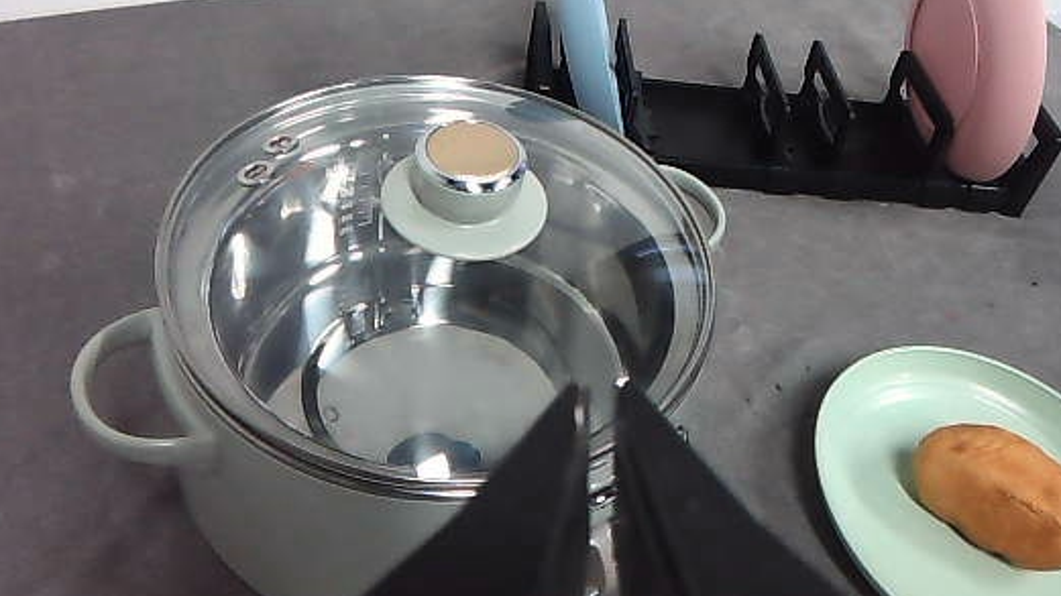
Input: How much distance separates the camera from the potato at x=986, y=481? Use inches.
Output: 19.3 in
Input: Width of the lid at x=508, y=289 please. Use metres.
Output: 0.238 m
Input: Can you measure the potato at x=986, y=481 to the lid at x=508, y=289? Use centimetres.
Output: 27.8 cm
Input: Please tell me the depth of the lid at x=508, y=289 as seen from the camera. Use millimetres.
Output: 531 mm
